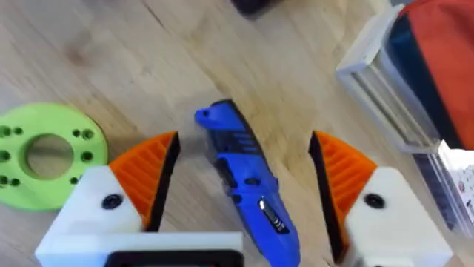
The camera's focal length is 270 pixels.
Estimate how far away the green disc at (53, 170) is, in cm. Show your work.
Actual span ≈ 8.7 cm
Edge pixels: (53, 104), (53, 208)
Apparent span = 208 - 104 = 104 px
Depth = focal length × actual span / apparent span = 270 × 8.7 / 104 = 22.6 cm
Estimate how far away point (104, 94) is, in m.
0.258
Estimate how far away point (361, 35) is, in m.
0.389
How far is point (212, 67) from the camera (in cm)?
30.4
